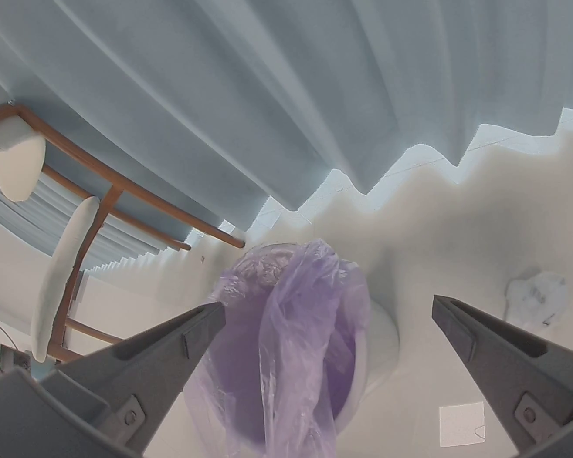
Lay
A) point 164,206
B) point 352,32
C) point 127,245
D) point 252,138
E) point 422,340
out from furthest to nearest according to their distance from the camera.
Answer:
point 127,245 → point 164,206 → point 252,138 → point 422,340 → point 352,32

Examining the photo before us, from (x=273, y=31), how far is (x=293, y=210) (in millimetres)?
427

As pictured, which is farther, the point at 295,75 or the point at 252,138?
the point at 252,138

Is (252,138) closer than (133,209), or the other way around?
(252,138)

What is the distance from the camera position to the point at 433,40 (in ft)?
0.623

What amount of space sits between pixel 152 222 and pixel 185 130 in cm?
46.2

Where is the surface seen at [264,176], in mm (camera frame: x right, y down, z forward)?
(-50, -115, 493)

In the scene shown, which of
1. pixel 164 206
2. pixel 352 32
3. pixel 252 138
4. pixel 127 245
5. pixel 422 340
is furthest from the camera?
pixel 127 245

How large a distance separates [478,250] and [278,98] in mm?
470

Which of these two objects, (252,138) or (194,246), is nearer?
(252,138)

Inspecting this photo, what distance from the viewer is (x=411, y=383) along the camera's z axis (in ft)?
0.993

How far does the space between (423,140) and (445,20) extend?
0.899 feet

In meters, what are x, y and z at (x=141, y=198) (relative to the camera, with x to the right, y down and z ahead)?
(-0.355, -0.063, 0.511)

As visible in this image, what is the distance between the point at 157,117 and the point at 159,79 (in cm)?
13.2

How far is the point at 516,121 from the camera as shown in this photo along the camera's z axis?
270 millimetres

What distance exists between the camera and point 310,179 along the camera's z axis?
545mm

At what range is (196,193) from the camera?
0.576 meters

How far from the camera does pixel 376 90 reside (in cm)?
32.9

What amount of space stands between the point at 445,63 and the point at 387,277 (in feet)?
1.247

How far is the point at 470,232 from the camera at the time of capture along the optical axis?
32.9cm

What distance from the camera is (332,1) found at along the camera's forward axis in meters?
0.211

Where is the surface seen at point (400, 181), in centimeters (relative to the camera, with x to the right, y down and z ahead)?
(26.3, -10.7, 47.2)

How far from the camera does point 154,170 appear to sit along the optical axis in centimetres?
48.5
